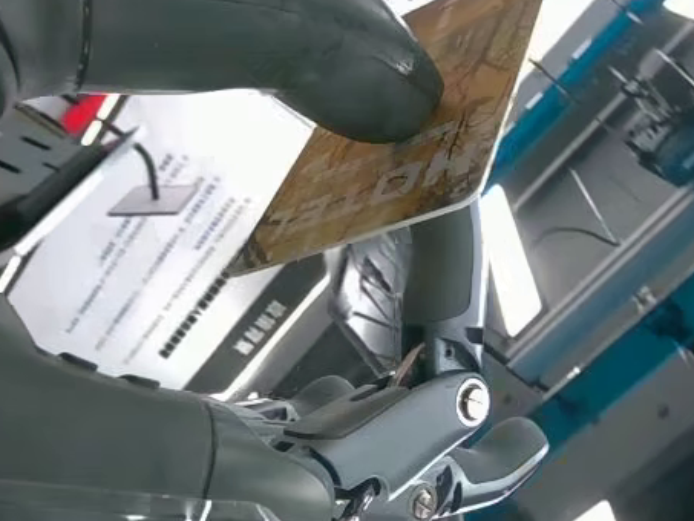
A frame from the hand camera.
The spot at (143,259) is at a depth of 5.87 m.
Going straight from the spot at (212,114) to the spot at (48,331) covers 2.73 m.
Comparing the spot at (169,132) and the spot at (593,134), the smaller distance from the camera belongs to the spot at (593,134).
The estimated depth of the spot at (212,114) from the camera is 5.21 m.
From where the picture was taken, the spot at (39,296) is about 6.14 m away.
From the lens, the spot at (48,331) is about 6.34 m away.
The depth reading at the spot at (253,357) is 6.28 m.
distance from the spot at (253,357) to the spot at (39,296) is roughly 1.97 m
